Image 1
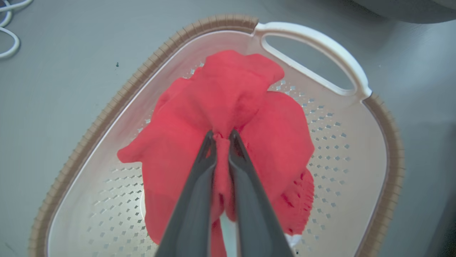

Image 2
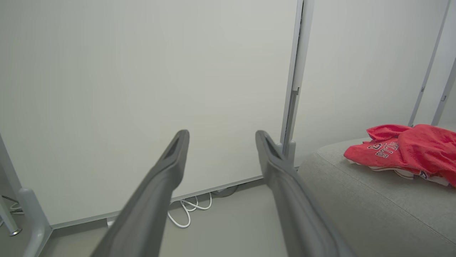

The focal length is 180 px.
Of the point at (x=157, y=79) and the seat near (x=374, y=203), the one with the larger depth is the point at (x=157, y=79).
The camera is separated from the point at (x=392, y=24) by 849 millimetres.
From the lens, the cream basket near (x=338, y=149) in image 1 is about 190 millimetres away.
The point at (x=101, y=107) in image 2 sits 524 millimetres from the camera.
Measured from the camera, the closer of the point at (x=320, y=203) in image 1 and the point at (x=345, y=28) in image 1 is the point at (x=320, y=203) in image 1.
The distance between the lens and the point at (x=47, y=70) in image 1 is 326 millimetres.
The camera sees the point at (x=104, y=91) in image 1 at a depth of 321 millimetres.
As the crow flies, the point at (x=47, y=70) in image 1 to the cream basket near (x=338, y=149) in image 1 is 513 millimetres.
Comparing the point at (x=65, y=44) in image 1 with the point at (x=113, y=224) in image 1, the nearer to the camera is the point at (x=113, y=224) in image 1.
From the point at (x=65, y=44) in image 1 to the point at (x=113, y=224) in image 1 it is 361 millimetres.
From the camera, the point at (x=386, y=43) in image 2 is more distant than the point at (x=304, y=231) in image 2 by 827 millimetres.
